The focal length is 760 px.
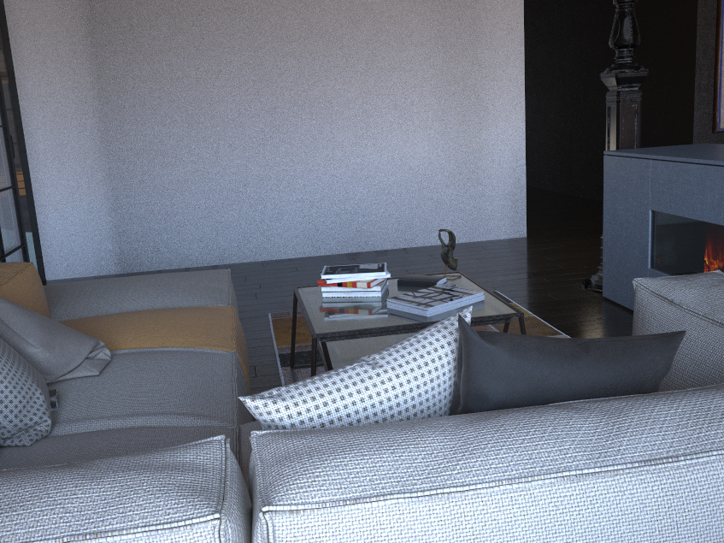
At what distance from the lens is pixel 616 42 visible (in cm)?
433

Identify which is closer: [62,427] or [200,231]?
[62,427]

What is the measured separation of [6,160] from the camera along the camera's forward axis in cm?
466

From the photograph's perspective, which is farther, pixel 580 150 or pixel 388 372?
pixel 580 150

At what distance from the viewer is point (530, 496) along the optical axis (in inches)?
41.6

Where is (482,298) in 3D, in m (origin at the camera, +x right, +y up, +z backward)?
(0.46, -0.10, -2.90)

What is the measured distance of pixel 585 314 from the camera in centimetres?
410

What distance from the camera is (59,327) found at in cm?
229

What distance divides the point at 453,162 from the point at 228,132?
1.84 meters

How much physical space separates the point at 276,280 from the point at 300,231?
33.9 inches

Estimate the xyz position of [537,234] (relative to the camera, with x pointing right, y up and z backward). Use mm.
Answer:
(1511, 317, -6579)

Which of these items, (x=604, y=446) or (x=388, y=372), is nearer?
(x=604, y=446)

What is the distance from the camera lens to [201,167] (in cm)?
593

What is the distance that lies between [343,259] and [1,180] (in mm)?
2551

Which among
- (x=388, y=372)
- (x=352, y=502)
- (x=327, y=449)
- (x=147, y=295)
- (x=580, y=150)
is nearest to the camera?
(x=352, y=502)

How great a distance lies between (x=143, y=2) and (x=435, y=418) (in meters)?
5.23

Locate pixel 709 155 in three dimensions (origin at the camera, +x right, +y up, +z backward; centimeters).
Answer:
(161, 54, -354)

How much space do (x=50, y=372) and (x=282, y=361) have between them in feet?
4.97

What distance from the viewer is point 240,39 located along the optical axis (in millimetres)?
5797

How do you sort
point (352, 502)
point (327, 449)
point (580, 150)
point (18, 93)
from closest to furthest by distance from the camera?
point (352, 502) → point (327, 449) → point (18, 93) → point (580, 150)

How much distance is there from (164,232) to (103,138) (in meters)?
0.84

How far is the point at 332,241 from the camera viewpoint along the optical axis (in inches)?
245

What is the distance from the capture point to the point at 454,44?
239 inches
